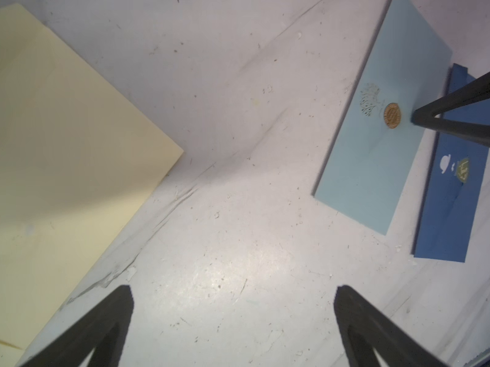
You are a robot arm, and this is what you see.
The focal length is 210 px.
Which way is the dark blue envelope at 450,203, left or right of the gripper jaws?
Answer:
Right.
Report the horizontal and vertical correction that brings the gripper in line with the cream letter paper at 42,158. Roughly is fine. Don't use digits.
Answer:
Thirteen centimetres left / four centimetres up.
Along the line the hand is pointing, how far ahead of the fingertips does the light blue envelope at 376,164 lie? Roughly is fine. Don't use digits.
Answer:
Fourteen centimetres.
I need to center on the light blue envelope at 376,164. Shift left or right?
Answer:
Right.
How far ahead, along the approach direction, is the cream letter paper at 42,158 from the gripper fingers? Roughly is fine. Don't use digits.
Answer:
Six centimetres.
